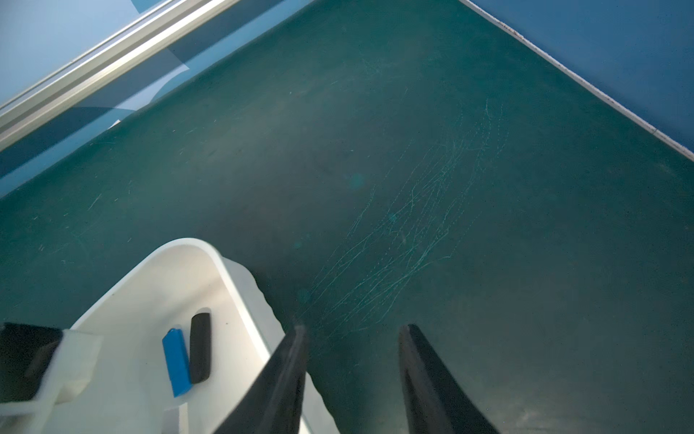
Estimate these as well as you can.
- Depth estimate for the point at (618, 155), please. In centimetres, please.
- 21.8 cm
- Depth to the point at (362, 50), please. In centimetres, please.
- 34.3 cm
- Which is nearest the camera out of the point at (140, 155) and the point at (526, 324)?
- the point at (526, 324)
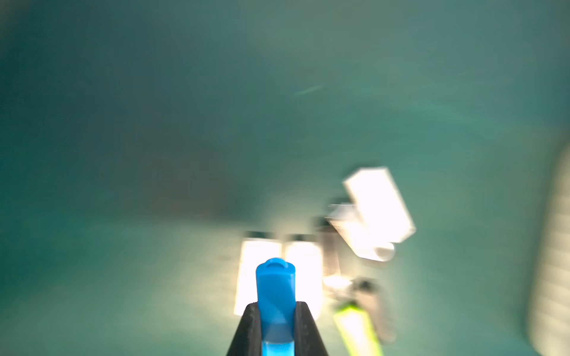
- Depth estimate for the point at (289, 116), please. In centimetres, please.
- 13.8 cm
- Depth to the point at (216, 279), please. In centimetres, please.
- 14.8 cm
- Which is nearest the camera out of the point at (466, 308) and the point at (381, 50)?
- the point at (381, 50)
